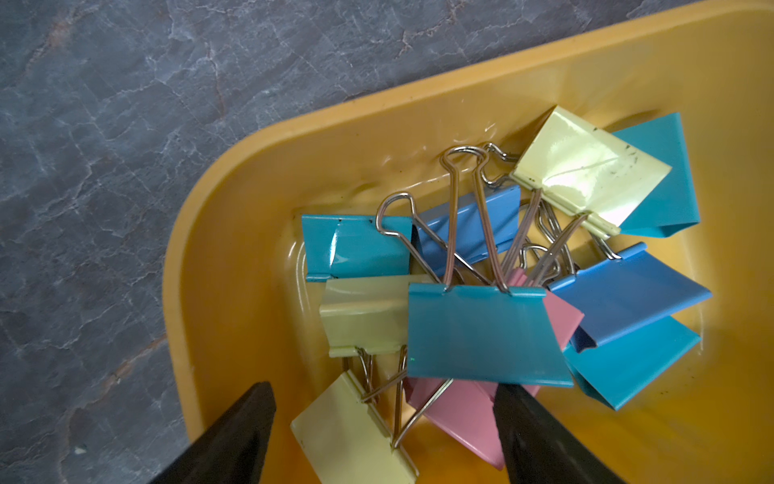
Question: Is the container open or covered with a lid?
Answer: Open, no lid

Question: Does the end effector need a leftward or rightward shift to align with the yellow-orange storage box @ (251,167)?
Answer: left

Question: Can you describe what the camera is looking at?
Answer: The camera looks down into a yellow-orange bin holding a jumble of binder clips in teal, blue, pink and pale yellow, with metal wire handles. The bin sits on a dark grey surface with a stone-like veined pattern. Two dark gripper fingers reach in from the bottom edge.

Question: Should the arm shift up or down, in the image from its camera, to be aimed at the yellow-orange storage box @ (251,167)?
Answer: up

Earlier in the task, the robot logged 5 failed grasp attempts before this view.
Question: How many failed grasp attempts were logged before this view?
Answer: The robot logged 5 failed grasp attempts.

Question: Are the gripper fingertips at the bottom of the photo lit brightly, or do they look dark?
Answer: The gripper fingertips look dark, almost black.

